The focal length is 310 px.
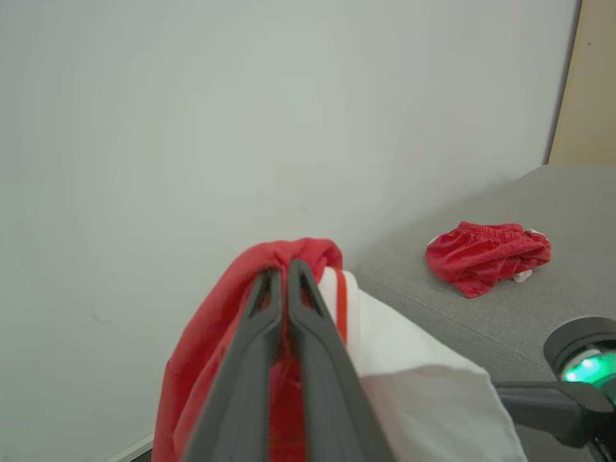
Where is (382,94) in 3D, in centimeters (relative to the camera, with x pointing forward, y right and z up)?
(74.5, 17.0, 31.3)

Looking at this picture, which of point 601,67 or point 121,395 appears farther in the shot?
point 601,67

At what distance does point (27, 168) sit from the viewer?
0.366 metres

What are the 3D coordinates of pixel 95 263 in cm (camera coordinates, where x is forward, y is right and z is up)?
(44.6, -32.7, -5.0)

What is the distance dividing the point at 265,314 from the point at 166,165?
1.540ft

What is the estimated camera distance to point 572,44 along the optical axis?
54.99 inches

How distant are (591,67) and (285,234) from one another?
62.00 inches

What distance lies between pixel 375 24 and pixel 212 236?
55.4 centimetres

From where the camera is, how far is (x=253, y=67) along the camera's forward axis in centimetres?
53.2

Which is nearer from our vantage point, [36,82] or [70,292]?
[36,82]

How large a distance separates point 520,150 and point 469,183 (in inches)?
16.07

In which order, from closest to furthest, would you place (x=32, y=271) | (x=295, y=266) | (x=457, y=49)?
(x=295, y=266) < (x=32, y=271) < (x=457, y=49)

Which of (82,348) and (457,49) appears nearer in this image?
(82,348)

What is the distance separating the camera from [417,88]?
2.677 feet

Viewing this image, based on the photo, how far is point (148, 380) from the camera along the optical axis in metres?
0.554

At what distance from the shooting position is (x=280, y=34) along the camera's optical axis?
0.546 m

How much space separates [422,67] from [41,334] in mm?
964

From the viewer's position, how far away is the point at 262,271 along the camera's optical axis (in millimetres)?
99

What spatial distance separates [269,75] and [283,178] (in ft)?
0.614

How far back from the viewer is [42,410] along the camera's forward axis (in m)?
0.442

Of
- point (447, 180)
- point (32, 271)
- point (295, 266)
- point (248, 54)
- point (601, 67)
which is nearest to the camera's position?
point (295, 266)

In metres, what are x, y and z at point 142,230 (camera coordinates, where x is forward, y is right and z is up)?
(0.480, -0.267, 0.002)

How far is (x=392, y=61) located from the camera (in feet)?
2.414
